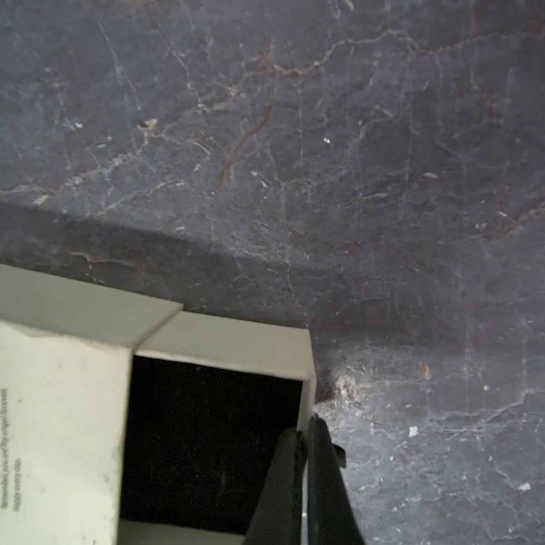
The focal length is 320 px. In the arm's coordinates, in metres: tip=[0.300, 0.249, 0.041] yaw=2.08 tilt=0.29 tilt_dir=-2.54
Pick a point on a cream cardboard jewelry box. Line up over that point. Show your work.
Cream cardboard jewelry box: at (1, 356)
Going straight down, the gripper lands at: (304, 395)
Error right in the picture ≈ -0.083 m
Error up in the picture ≈ 0.030 m
Picture right, in the arm's axes = (cos(yaw), sin(yaw)) = (cos(2.08), sin(2.08)) = (-0.487, 0.873)
Picture up, in the arm's axes = (-sin(yaw), cos(yaw)) = (-0.873, -0.487)
Move = error right × picture right + error up × picture up = -0.083 × (-0.487, 0.873) + 0.030 × (-0.873, -0.487) = (0.014, -0.087) m
Goal = tip + move = (0.300, 0.249) + (0.014, -0.087) = (0.314, 0.162) m
Distance to move = √(0.014² + (-0.087)²) = 0.088 m
Lined up before the move (within 0.02 m)? 0.088 ≥ 0.02, so no
